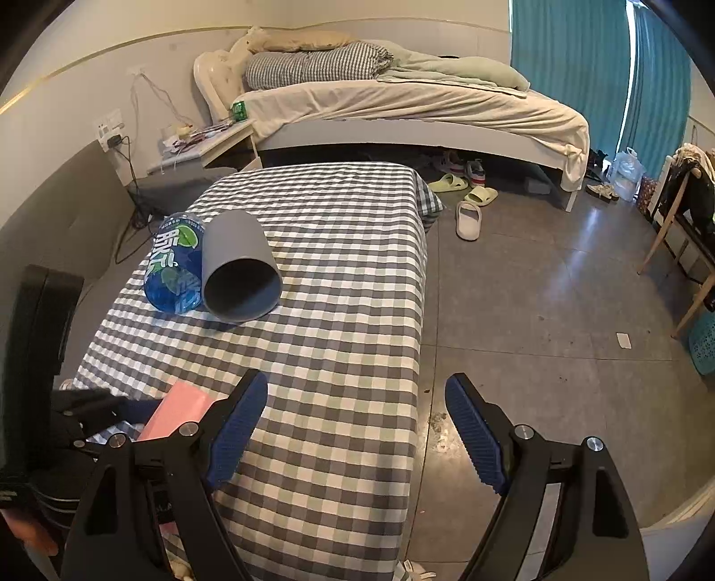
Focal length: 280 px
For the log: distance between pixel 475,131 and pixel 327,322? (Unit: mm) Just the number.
1322
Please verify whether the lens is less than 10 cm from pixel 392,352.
No
